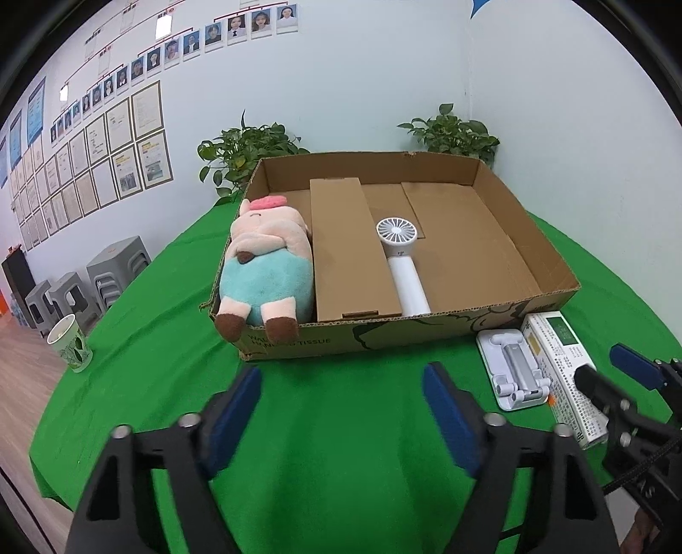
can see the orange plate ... No
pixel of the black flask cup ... Not in frame
the spot at (354, 97) depth estimate ... 113 cm
distance the plush pig at pixel (264, 264) to the spot at (456, 133) ... 120 cm
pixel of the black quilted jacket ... No black quilted jacket visible
white handheld fan position in the image ... (403, 260)
shallow cardboard box (x, y) ... (426, 337)
